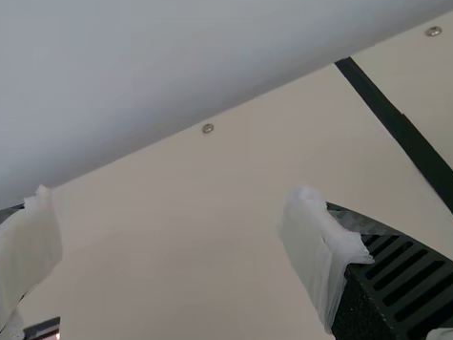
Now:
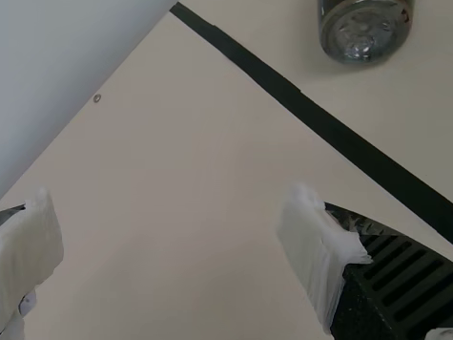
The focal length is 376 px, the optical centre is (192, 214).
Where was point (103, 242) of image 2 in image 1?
out of view
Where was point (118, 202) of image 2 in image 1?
[212, 299]
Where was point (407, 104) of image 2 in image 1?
out of view
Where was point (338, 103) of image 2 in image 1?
out of view
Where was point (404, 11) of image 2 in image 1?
out of view
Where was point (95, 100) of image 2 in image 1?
[208, 137]
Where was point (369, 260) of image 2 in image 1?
on the gripper
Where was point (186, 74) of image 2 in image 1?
[350, 165]
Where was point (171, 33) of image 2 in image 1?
[335, 100]
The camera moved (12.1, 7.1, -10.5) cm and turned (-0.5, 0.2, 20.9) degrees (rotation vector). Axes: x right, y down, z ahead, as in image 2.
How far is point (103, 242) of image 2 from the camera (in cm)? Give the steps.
In image 1: out of view, so can't triangulate
Depth ≈ 41.0 cm
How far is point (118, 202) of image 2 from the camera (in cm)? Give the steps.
In image 1: (212, 299)
Lens distortion: small
Without the rotation = (212, 299) rotated by (0.5, -0.2, -20.9) degrees = (239, 283)
Parallax in x = 239 − 118 = 121 px
Pixels from centre = 239 − 192 = 47 px
Depth = (focal length × move right − pixels from centre × move ahead) / parallax = (376 × 12.1 − 47 × (-10.5)) / 121 = (4549.6 − (-493.5)) / 121 = 5043.1 / 121 = 41.7 cm
